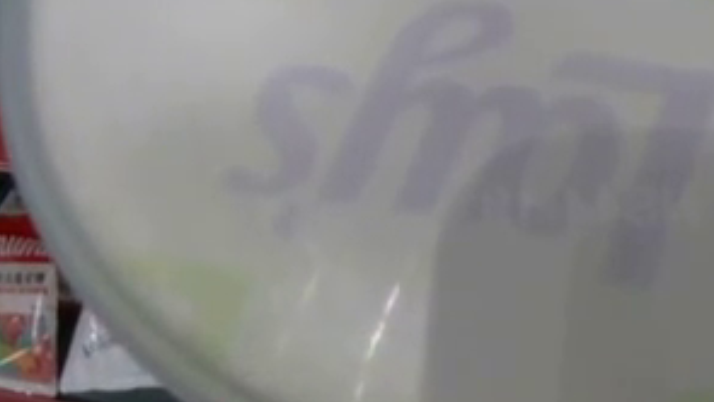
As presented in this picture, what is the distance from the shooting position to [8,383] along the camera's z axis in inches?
29.18

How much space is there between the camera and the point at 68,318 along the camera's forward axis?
768mm

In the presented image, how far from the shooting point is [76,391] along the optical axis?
73.4cm

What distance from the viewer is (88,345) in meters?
0.750

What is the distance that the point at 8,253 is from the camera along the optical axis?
0.783 metres

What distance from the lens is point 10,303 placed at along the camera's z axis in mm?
765
